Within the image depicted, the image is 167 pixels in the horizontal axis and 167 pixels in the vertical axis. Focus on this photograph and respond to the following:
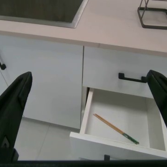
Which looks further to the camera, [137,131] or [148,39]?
[137,131]

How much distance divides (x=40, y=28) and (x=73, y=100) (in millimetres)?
368

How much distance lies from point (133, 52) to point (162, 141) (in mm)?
357

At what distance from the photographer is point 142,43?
477 mm

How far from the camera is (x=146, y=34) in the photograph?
1.688 feet

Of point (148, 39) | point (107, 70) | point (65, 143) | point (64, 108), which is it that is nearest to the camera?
point (148, 39)

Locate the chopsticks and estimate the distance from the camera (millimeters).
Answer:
(115,128), 718 millimeters

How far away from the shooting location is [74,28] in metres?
0.53

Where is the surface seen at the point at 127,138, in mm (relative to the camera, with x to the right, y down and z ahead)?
(200, 253, 697)

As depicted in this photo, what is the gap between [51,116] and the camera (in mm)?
922

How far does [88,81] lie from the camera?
24.82 inches

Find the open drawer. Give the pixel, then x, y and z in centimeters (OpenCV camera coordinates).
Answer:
[85, 111], at (0.8, 11.5, 62.3)

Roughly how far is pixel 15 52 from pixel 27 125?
0.67 meters

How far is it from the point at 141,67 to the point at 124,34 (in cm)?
12.6

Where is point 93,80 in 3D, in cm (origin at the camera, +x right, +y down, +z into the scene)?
(4.2, -1.0, 61.9)

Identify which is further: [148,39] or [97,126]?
[97,126]

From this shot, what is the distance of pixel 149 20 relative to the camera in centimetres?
57.8

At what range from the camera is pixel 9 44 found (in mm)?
566

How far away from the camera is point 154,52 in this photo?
0.45 meters
